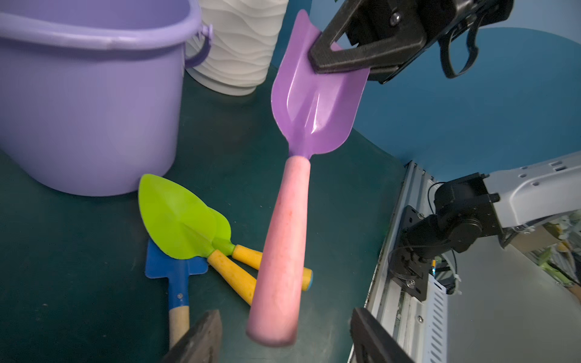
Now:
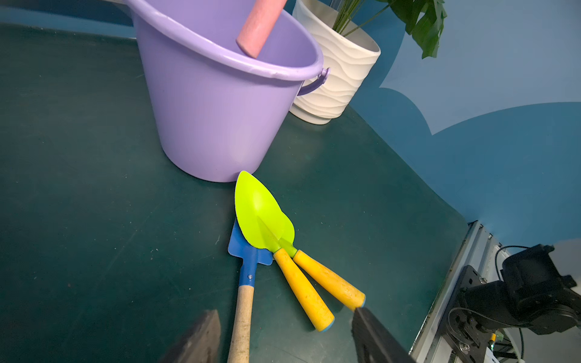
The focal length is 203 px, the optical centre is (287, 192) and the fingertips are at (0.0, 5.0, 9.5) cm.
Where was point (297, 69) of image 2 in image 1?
[152, 31]
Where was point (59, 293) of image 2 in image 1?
out of view
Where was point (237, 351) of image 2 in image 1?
out of view
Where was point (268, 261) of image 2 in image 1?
[202, 269]
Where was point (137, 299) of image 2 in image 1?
out of view
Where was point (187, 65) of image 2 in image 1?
out of view
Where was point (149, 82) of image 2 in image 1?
out of view
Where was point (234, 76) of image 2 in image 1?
[48, 55]
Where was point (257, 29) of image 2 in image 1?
out of view
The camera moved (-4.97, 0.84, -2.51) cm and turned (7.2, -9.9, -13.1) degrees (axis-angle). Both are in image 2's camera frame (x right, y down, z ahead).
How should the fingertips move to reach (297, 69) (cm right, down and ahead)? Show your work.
In image 1: (152, 31)
Lens distortion: small
Corrected for the turn = (152, 31) rotated by (-7.2, 9.9, 13.1) degrees = (236, 61)
Disparity in x = 236 - 297 = -61 px
Pixels from centre = 236 - 287 = -51 px
Depth = (focal length * move right - pixels from centre * move ahead) / disparity = (203 * (-4.97) - (-51) * (-2.51)) / (-61) = (-1008.91 - 128.01) / (-61) = -1136.92 / (-61) = 18.6 cm
Right of the camera: about 1.0 cm
Down from the camera: about -10.6 cm
Offset = (right, down, depth) - fingertips = (1.0, -10.6, 18.6) - (0.0, 5.0, 9.5) = (1.0, -15.6, 9.1) cm
Between the fingers? no
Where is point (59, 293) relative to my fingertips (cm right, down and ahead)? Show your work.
In image 1: out of view, so can't triangulate
Estimated depth: about 17.4 cm
Right of the camera: about -19.6 cm
Down from the camera: about 8.1 cm
Offset = (right, down, depth) - fingertips = (-19.6, 8.1, 17.4) - (0.0, 5.0, 9.5) = (-19.6, 3.1, 7.9) cm
Between the fingers? no
